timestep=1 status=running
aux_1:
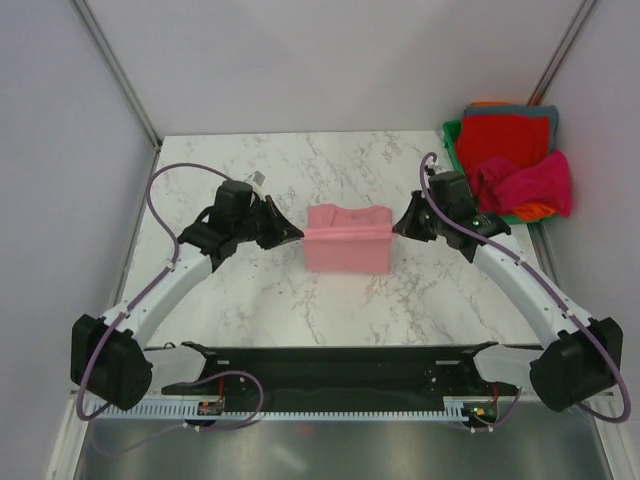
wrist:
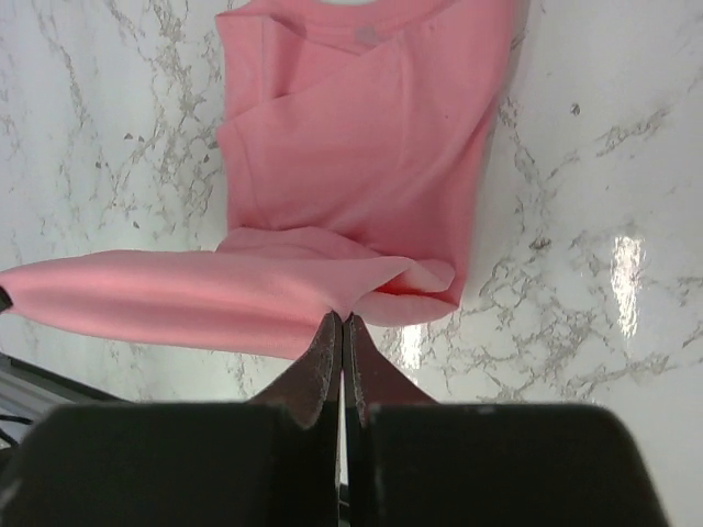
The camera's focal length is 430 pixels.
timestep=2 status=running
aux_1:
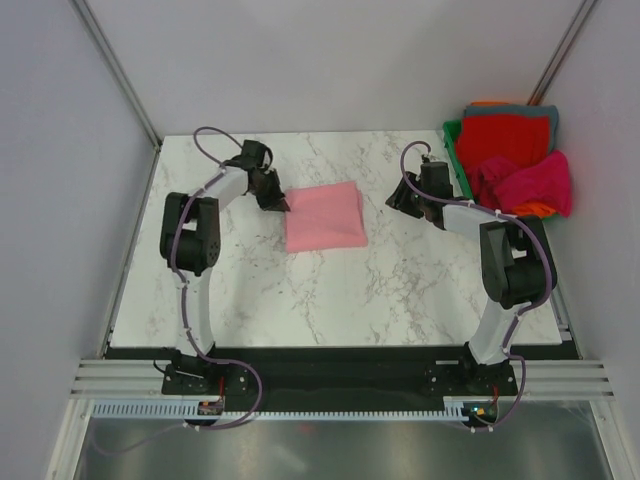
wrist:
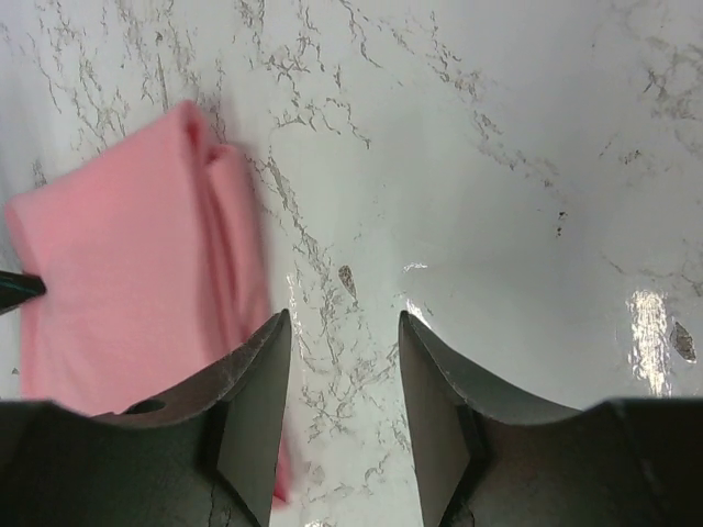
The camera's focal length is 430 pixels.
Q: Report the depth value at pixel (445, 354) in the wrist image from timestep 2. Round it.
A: Depth: 4 inches.
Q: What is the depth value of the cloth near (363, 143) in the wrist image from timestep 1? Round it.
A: It's 13 inches away.
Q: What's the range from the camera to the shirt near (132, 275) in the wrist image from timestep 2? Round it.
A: 10 inches or so.
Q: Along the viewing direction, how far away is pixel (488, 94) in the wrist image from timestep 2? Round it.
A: Around 6 inches.
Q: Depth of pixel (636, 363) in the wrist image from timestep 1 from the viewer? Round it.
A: Pixel (636, 363) in the wrist image from timestep 1 sits about 10 inches away.
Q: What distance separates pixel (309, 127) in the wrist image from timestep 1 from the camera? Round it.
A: Looks like 13 inches.
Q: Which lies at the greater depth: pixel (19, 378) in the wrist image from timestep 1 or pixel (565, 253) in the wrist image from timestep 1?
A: Pixel (19, 378) in the wrist image from timestep 1 is the more distant one.
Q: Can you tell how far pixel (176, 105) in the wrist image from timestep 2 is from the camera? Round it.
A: Roughly 10 inches from the viewpoint.
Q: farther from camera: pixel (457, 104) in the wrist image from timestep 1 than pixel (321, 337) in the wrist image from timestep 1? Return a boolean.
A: True
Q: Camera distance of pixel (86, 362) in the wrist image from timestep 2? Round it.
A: 12 inches, roughly.
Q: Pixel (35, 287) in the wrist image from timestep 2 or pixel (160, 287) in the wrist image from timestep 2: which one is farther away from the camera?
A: Pixel (35, 287) in the wrist image from timestep 2 lies farther out.
